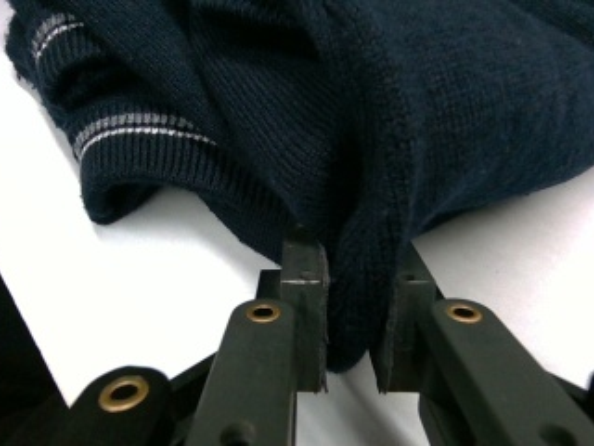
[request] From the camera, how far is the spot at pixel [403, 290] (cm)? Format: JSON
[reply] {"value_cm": 7.5}
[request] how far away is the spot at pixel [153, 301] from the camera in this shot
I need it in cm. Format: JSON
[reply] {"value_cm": 13.9}
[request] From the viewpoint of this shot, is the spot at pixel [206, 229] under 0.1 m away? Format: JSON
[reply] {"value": false}
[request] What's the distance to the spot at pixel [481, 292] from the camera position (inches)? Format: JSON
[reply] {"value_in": 5.5}
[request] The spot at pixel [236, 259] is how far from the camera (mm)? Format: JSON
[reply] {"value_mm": 143}
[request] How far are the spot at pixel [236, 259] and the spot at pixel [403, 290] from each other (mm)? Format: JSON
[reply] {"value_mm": 80}
